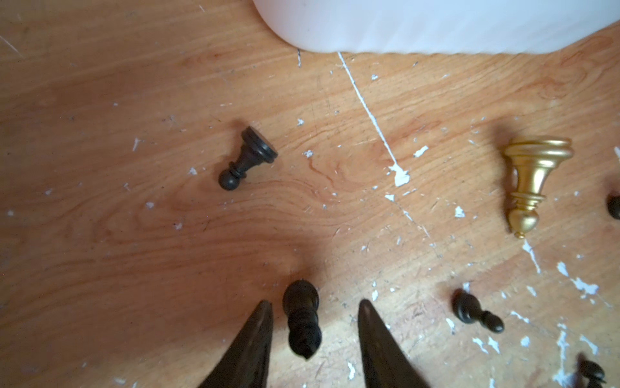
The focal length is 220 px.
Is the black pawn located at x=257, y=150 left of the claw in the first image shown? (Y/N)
Y.

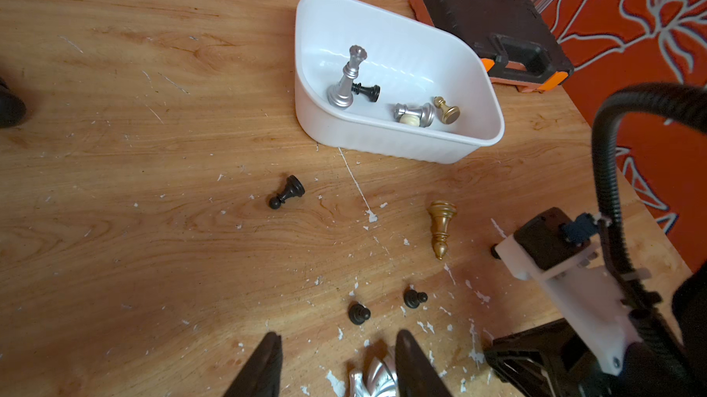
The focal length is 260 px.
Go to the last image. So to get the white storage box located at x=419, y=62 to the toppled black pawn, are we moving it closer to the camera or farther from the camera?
Closer.

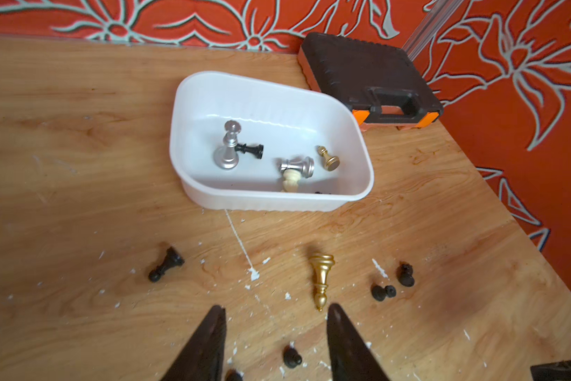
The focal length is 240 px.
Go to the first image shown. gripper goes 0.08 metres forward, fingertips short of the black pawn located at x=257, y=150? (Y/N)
N.

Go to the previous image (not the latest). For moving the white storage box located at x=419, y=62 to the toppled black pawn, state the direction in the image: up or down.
Down.

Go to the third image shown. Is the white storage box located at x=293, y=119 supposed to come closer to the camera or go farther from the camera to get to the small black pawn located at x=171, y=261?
Closer.

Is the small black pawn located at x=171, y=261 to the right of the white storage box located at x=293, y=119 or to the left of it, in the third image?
Left.

